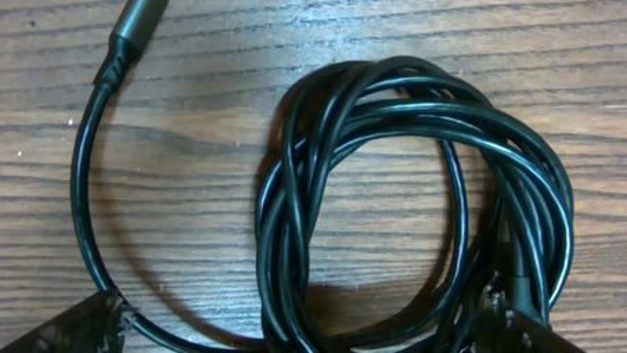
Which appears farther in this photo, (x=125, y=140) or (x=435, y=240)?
(x=435, y=240)

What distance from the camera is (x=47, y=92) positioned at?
143mm

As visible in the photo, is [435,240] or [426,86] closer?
[426,86]

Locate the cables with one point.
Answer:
[418, 229]

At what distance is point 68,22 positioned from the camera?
0.458 ft

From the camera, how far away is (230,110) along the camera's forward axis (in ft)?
0.50

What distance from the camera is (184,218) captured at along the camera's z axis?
0.519 ft

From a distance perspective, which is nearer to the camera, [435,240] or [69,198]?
[69,198]

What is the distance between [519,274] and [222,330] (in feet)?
0.35

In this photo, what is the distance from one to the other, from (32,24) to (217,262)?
0.325 feet

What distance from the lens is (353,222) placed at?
168 mm

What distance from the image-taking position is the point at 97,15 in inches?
5.52

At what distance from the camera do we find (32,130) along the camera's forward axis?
0.14m

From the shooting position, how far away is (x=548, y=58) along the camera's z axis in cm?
16.7

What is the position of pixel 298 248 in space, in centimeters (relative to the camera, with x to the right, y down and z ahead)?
(-0.5, 2.3, 14.3)

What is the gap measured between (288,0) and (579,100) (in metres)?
0.12

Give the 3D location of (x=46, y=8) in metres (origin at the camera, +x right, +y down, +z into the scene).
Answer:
(-0.084, -0.053, 0.138)
